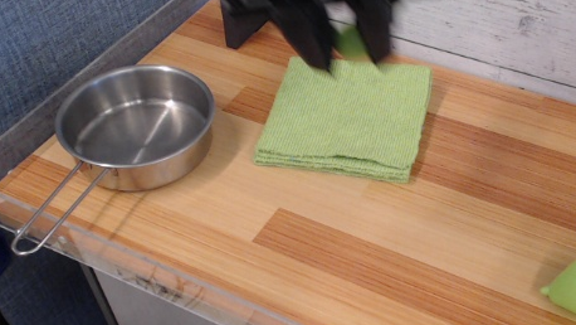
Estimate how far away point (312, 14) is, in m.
0.346
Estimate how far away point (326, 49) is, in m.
0.366
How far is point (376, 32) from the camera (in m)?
0.339
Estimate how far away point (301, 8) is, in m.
0.329
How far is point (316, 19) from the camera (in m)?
0.352
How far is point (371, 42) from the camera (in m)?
0.346
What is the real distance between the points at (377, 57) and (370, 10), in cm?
3.4
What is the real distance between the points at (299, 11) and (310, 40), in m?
0.020
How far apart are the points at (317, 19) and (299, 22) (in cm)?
2.2
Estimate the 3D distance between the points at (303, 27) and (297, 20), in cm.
0.5
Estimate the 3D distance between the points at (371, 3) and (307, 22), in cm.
3.2
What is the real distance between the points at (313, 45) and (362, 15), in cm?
3.1
